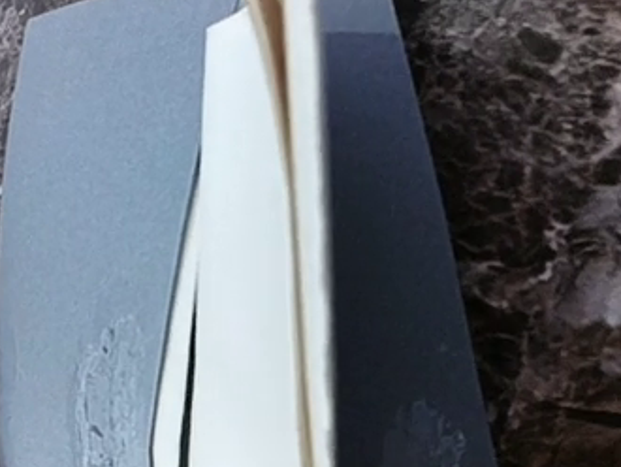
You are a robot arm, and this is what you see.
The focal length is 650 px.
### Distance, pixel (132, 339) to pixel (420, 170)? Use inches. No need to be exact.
~3 inches

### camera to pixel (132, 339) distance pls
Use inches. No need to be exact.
~6 inches

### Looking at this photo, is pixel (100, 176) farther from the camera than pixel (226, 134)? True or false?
True

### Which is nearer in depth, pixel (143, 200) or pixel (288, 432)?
Pixel (288, 432)

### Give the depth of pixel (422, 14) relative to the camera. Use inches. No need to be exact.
~4 inches

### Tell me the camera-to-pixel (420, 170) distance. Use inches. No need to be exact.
~4 inches

